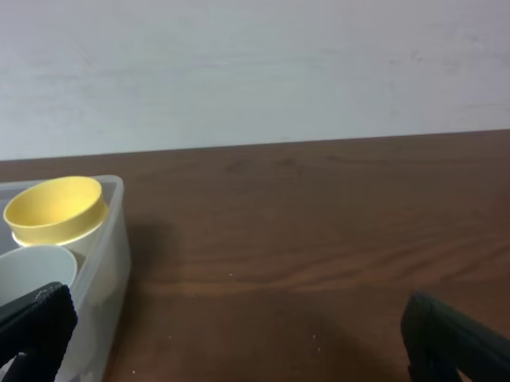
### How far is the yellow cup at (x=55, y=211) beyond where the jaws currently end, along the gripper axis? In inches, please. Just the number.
7.8

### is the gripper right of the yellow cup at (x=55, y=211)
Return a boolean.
True

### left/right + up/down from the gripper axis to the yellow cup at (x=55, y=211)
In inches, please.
6.3 left and 2.9 down

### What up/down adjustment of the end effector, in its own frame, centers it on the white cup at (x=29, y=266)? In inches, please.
3.4 down

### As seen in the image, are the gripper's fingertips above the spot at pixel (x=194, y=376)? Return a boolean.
True

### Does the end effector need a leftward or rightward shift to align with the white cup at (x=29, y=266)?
left

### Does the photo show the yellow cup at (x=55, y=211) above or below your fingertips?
Above

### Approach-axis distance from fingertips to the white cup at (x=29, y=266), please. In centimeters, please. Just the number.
13.4

